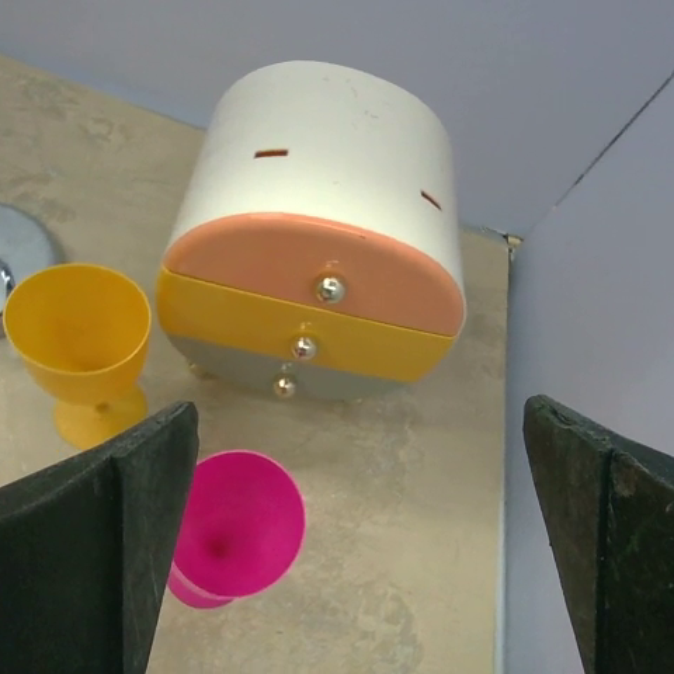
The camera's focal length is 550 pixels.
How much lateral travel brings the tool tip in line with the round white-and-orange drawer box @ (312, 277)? Close to 30 millimetres left.
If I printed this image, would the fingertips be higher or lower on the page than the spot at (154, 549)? In the image, the fingertips appear higher than the spot at (154, 549).
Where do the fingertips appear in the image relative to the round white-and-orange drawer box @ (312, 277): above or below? The fingertips appear below the round white-and-orange drawer box @ (312, 277) in the image.
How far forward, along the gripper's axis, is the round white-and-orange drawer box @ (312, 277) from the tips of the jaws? Roughly 183 millimetres.
